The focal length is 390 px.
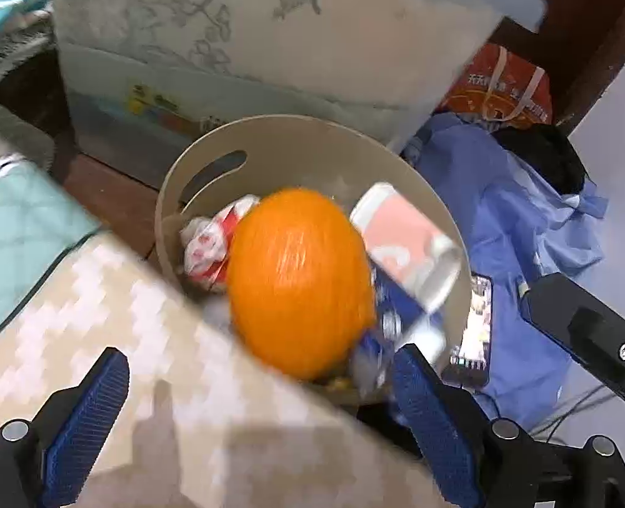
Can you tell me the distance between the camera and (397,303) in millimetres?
194

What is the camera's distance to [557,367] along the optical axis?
1.755ft

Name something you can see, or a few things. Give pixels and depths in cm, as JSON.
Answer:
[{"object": "orange", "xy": [298, 280], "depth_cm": 16.1}, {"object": "beige bin", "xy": [273, 140], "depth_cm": 28.8}]

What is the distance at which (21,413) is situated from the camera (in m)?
0.107

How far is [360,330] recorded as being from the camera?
0.176 meters

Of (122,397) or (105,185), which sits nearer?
(122,397)

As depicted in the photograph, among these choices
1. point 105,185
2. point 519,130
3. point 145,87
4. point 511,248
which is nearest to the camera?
point 145,87

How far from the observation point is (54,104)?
0.400 meters

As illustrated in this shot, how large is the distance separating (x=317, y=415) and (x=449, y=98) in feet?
3.165

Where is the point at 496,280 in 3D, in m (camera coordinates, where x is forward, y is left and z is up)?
(0.564, -0.296, -0.042)

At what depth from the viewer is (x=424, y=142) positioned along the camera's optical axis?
0.637 meters

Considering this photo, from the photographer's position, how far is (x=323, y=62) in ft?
0.849

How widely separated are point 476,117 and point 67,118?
0.937 metres

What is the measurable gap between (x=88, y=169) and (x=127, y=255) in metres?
0.365

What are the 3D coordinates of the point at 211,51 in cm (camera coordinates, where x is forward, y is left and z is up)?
(26.9, 7.6, 16.3)

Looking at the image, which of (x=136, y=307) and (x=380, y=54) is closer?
(x=136, y=307)

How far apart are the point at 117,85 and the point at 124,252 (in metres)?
0.258

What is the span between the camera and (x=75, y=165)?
1.428 ft
